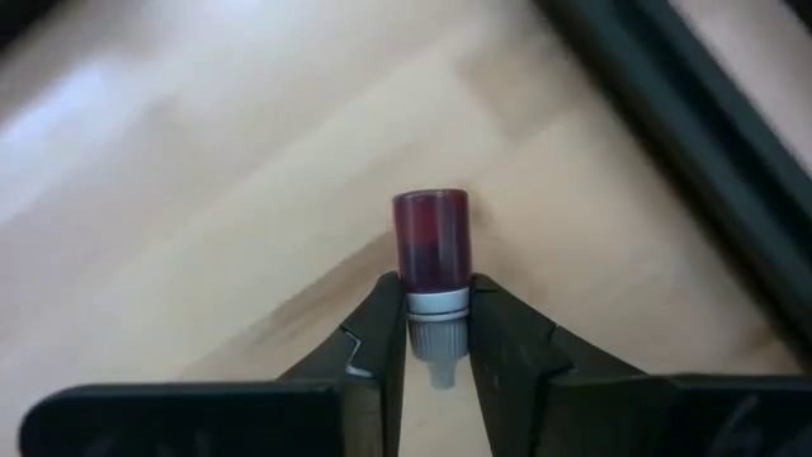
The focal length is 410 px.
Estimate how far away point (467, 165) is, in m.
0.130
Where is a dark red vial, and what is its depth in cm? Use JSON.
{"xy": [433, 232], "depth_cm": 9.4}
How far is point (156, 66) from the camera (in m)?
0.149
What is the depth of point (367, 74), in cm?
13.6
